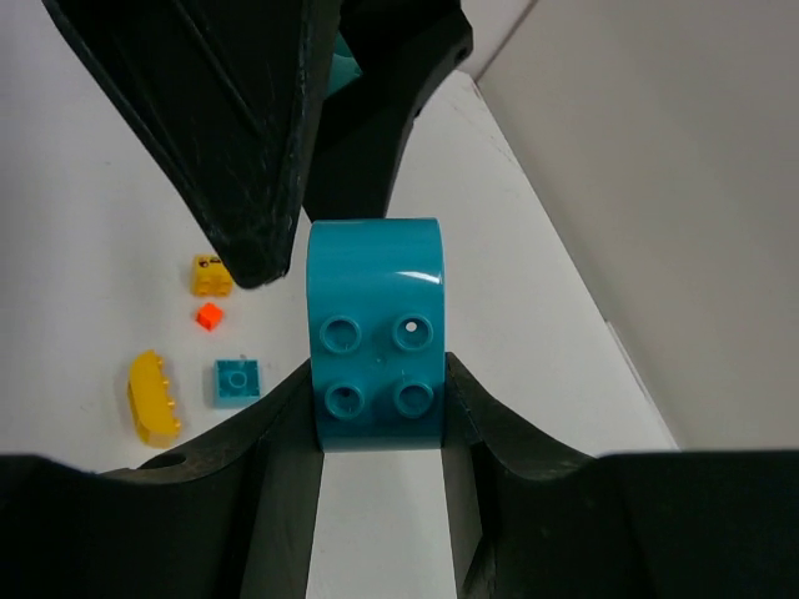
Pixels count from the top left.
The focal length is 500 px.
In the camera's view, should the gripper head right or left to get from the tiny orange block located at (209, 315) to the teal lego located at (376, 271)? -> right
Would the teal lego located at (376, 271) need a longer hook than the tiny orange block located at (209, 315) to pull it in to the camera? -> no
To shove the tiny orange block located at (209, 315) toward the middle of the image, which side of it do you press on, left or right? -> left
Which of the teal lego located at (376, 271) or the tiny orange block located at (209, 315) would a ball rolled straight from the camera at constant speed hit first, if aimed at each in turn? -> the teal lego
